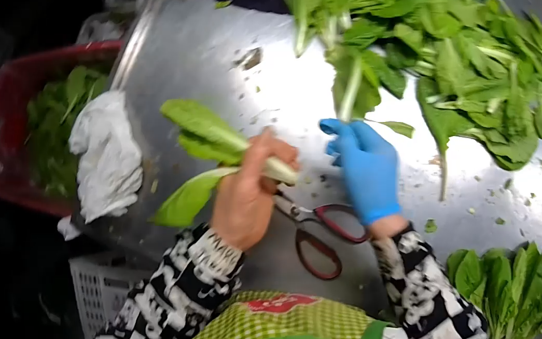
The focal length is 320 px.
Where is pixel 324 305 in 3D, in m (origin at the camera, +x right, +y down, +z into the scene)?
(0.056, 0.153, 0.332)

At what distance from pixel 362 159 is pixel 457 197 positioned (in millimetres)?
253

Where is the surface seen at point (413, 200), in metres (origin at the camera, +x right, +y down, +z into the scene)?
(0.223, 0.050, 0.468)

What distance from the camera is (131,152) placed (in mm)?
523

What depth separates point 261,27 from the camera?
1.764 ft

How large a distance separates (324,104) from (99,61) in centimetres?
60.5

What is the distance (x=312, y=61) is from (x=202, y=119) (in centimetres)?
26.9

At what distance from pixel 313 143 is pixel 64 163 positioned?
803mm

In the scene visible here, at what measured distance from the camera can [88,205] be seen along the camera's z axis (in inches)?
19.38

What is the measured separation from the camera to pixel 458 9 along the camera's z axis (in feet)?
1.398

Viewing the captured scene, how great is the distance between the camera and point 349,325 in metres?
0.290

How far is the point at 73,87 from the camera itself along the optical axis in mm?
767

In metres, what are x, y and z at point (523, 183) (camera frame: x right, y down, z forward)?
(0.445, 0.029, 0.438)

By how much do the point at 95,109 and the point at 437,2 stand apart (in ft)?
2.077

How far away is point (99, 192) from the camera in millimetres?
485

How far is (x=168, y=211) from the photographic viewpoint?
31.1cm

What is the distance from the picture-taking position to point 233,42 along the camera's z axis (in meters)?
0.540

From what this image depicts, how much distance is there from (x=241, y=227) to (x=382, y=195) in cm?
15.1
